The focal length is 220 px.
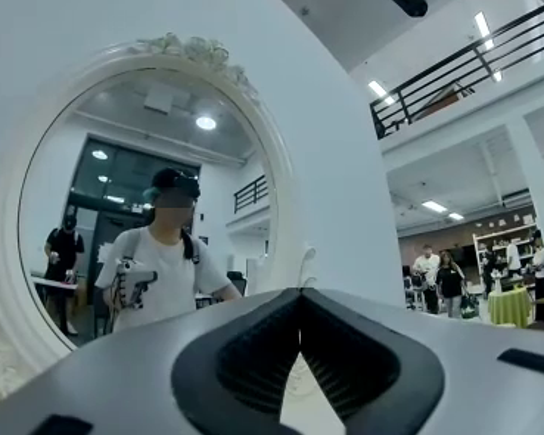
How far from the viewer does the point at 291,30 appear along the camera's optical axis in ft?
2.477

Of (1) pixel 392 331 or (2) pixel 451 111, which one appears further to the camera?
(2) pixel 451 111

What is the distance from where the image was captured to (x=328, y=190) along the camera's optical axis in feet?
1.957

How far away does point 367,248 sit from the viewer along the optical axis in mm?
694

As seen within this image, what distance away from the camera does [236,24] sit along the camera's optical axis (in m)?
0.526

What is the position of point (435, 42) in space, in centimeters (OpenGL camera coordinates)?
(325.5, 343.3, -285.5)

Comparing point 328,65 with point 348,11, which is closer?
point 328,65

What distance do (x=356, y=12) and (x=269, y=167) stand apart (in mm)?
4565

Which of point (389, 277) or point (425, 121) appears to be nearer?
point (389, 277)

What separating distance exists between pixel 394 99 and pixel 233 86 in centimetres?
367.2

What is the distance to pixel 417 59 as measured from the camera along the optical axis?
3304 millimetres

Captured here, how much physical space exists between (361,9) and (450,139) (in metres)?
3.005

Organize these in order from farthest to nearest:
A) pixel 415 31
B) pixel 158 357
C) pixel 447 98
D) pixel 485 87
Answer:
1. pixel 415 31
2. pixel 447 98
3. pixel 485 87
4. pixel 158 357

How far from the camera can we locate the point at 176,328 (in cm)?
7.7

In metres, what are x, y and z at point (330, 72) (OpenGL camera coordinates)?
(0.269, 0.676, -0.877)

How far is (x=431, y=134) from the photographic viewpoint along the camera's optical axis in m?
2.336

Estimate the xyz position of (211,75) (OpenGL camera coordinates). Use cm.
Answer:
(-14.5, 31.5, -43.5)

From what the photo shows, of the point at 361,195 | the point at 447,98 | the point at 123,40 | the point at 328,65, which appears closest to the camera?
the point at 123,40

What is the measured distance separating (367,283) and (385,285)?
0.487 feet

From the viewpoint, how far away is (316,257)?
0.500m

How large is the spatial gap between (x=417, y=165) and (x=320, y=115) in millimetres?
2920

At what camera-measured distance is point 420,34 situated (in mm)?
2819

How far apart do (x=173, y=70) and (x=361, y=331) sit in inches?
21.34
